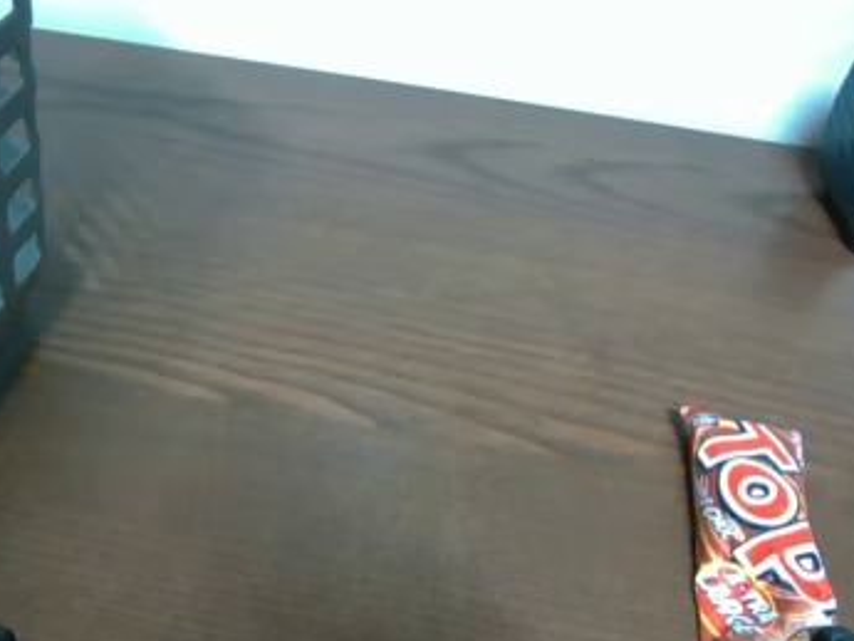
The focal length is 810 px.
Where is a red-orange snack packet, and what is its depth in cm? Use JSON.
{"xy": [761, 587], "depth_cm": 26.8}
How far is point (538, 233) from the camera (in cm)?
44.5
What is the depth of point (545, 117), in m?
0.56
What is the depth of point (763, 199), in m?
0.50
